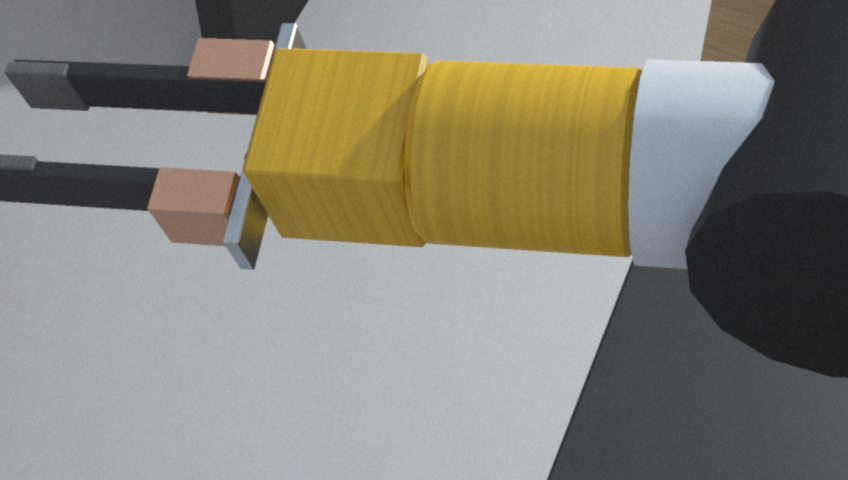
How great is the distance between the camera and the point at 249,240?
527mm

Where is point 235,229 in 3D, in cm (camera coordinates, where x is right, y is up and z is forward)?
(-6.5, 0.4, 51.9)

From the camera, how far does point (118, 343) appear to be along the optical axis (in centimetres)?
195.0

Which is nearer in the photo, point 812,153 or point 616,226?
point 812,153

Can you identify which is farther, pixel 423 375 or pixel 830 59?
pixel 423 375

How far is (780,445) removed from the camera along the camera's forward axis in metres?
0.825

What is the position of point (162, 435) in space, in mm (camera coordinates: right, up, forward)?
(-323, -241, 1867)

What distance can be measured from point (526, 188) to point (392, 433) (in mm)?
1398

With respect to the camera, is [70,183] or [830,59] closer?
[830,59]

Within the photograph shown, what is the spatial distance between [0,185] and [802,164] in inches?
11.45

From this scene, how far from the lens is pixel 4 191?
56.2 cm

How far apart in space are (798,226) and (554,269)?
1566 millimetres

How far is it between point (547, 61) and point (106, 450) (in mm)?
867

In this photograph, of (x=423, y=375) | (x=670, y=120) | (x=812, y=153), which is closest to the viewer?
(x=812, y=153)

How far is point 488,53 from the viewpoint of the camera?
2255 mm

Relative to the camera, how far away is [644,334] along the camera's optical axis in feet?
2.856

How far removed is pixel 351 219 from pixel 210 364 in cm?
143.1

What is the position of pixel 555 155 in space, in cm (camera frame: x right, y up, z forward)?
(4.2, 2.7, 48.7)

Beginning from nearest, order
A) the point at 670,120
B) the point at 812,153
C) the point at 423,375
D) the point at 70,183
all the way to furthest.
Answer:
the point at 812,153 → the point at 670,120 → the point at 70,183 → the point at 423,375

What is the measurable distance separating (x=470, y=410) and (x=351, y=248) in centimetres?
29.8

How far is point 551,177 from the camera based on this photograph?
488mm

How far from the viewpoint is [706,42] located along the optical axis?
3.392 feet

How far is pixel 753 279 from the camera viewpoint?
0.474 m
